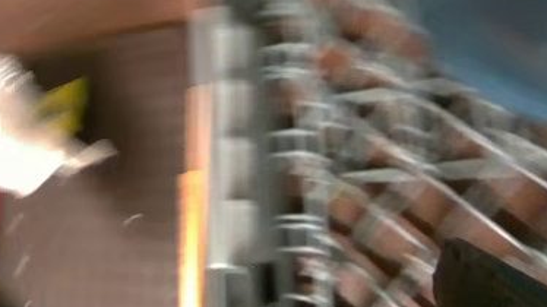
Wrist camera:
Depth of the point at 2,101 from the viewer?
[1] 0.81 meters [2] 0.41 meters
2
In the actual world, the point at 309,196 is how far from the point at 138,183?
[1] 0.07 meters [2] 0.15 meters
2
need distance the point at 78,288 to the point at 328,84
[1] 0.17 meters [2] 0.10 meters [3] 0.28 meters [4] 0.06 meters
3
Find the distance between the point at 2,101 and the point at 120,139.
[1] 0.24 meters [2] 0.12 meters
2
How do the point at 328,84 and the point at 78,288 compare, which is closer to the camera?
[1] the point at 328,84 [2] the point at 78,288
1
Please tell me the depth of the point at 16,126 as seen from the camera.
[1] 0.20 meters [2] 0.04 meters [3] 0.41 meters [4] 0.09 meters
3
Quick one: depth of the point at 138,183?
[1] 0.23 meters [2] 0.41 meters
2
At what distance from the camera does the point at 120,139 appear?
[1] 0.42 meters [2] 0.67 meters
1
